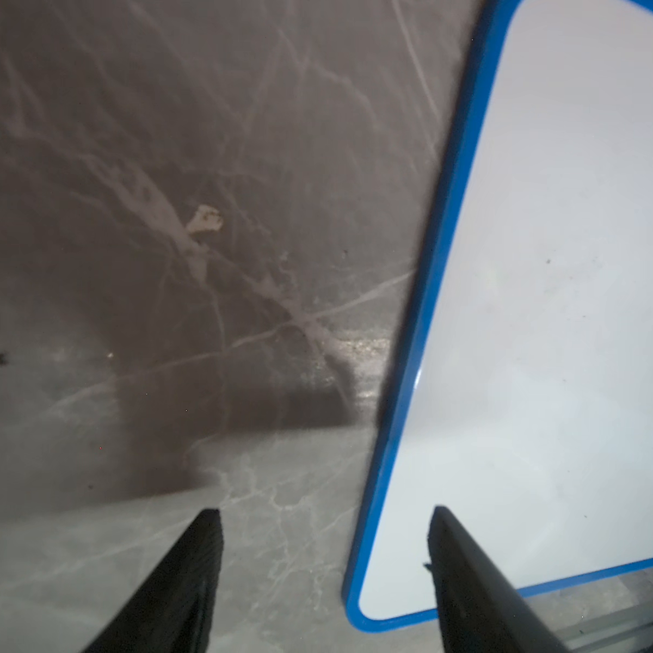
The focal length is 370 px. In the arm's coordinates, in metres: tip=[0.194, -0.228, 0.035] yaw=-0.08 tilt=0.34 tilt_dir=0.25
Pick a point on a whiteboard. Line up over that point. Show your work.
Whiteboard: pixel (640, 275)
Spot straight below the gripper: (304, 466)
Error right in the image ~ 0.125 m
Error up in the image ~ 0.048 m
Image right, in the arm's axes = (cos(yaw), sin(yaw)) = (cos(-0.08), sin(-0.08)) = (0.997, -0.080)
Image up, in the arm's axes = (-sin(yaw), cos(yaw)) = (0.080, 0.997)
Move = error right * image right + error up * image up = 0.125 * (0.997, -0.080) + 0.048 * (0.080, 0.997) = (0.128, 0.038) m
Target = tip + move = (0.194, -0.228) + (0.128, 0.038) = (0.322, -0.190) m
Distance to move = sqrt(0.128**2 + 0.038**2) = 0.134 m
Already lined up (within 0.02 m)? 0.134 >= 0.02, so no
